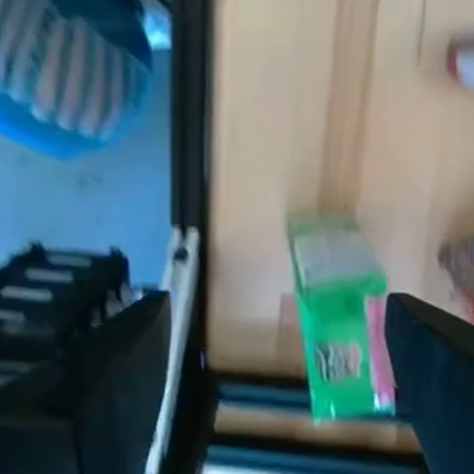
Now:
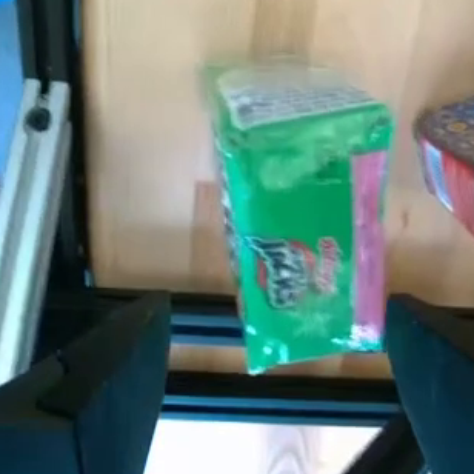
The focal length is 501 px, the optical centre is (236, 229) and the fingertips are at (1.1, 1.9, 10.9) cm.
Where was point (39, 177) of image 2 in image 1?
[181, 293]
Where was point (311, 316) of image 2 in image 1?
[348, 387]
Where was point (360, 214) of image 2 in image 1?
[372, 331]
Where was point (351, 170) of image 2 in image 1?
[365, 307]
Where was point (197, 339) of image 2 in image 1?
[282, 409]
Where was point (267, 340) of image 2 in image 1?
[322, 400]
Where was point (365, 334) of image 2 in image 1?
[381, 400]
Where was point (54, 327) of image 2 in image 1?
[183, 397]
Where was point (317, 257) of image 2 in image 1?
[349, 354]
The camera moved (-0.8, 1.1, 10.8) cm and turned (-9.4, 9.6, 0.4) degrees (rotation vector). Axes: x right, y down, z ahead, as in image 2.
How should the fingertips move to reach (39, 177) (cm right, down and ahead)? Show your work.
Same point in image 1: (181, 293)
Lens distortion: small
Without the rotation = (181, 293) rotated by (9.4, -9.6, -0.4) degrees = (94, 212)
Shift in x = 94 - 39 = 55 px
Pixels from centre = 94 - 236 = -142 px
Depth = (focal length * move right - pixels from centre * move ahead) / shift = (501 * (-0.8) - (-142) * 10.8) / 55 = (-400.8 - (-1533.6)) / 55 = 1132.8 / 55 = 20.6 cm
Right of the camera = (x - centre x) * depth / focal length = (39 - 236) * 20.6 / 501 = -8.1 cm
Down from the camera = (y - centre y) * depth / focal length = (177 - 229) * 20.6 / 501 = -2.1 cm
From the fingertips = (right, down, depth) - fingertips = (-8.1, -2.1, 20.6) - (1.1, 1.9, 10.9) = (-9.2, -4.0, 9.7) cm
If I closed now, would that point be between the fingertips? no
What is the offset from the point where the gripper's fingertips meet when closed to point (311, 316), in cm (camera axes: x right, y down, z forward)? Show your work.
Same point in image 1: (348, 387)
Lens distortion: small
Without the rotation = (348, 387) rotated by (9.4, -9.6, -0.4) degrees = (260, 297)
Shift in x = 260 - 311 = -51 px
Pixels from centre = 260 - 236 = 24 px
Depth = (focal length * move right - pixels from centre * move ahead) / shift = (501 * (-0.8) - 24 * 10.8) / (-51) = (-400.8 - 259.2) / (-51) = -660 / (-51) = 12.9 cm
Right of the camera = (x - centre x) * depth / focal length = (311 - 236) * 12.9 / 501 = 1.9 cm
Down from the camera = (y - centre y) * depth / focal length = (316 - 229) * 12.9 / 501 = 2.2 cm
From the fingertips = (right, down, depth) - fingertips = (1.9, 2.2, 12.9) - (1.1, 1.9, 10.9) = (0.8, 0.3, 2.0) cm
If I closed now, would that point be between the fingertips? no
